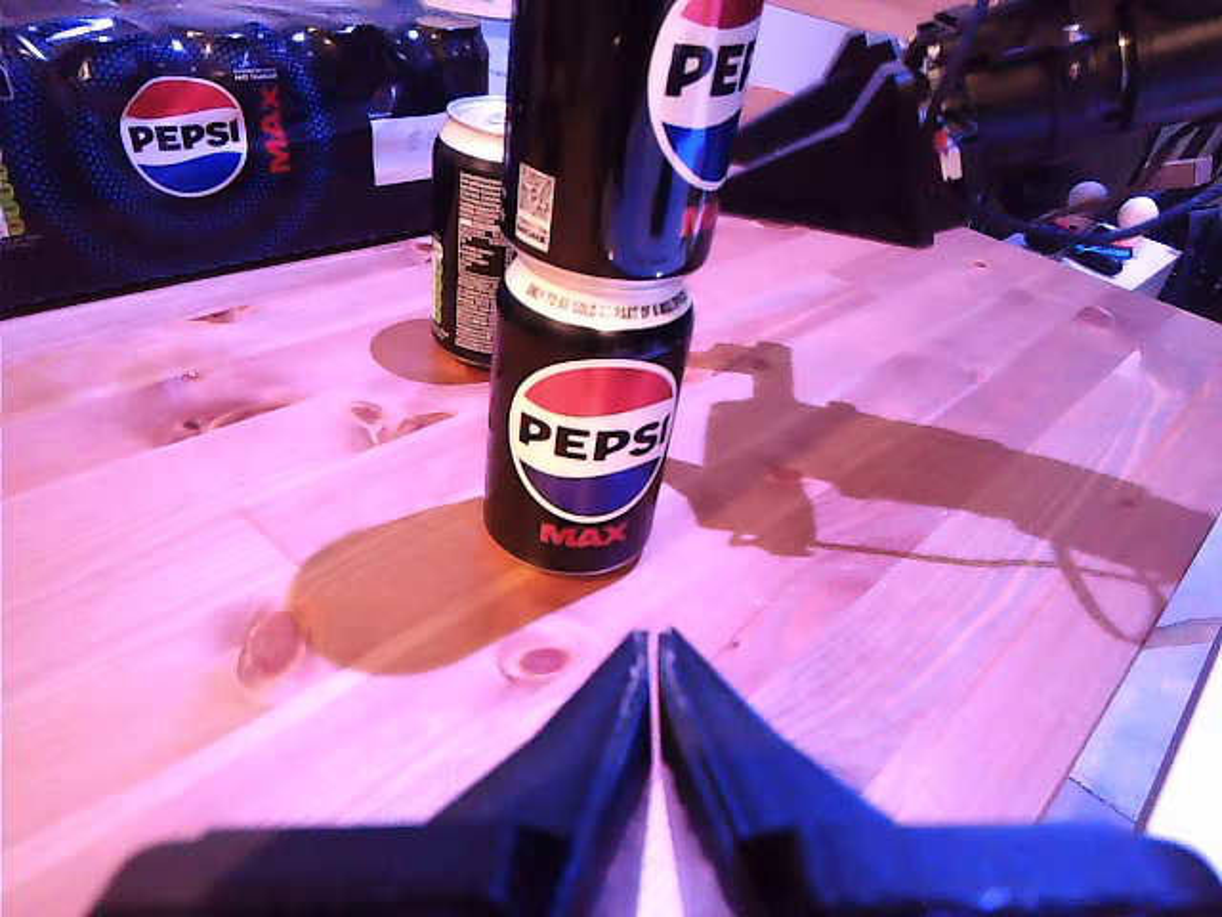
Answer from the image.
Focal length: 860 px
> Distance of the can @ (x=592, y=348) from the lens?
(A) 48.5 cm (B) 25.1 cm
B
> For a two-finger grasp, how wide is the can @ (x=592, y=348)?
(A) 5.8 cm (B) 1.9 cm (C) 2.8 cm (D) 4.0 cm
A
